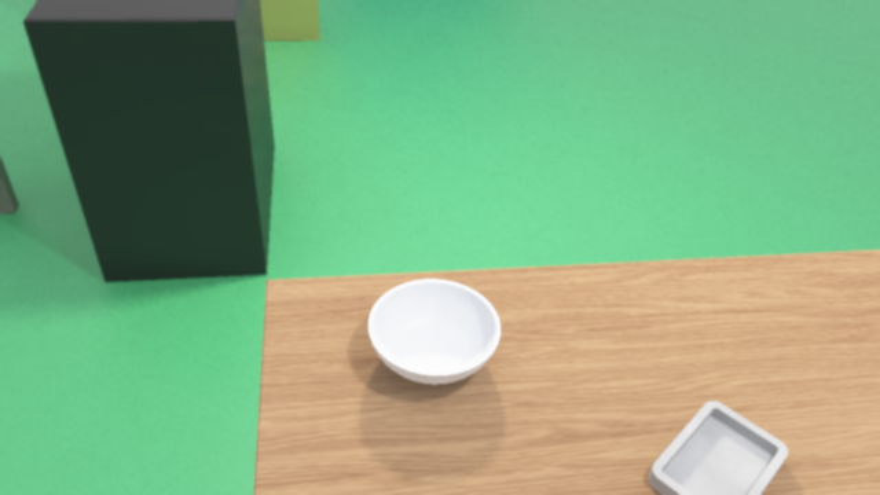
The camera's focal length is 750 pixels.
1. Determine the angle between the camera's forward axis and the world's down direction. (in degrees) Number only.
50
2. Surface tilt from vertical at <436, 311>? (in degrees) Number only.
46
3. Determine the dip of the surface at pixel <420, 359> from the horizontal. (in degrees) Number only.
0
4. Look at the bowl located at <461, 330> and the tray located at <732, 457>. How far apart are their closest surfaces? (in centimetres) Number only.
17
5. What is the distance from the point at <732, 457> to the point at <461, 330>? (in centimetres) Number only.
27
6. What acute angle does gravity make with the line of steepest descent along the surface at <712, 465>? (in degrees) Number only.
90
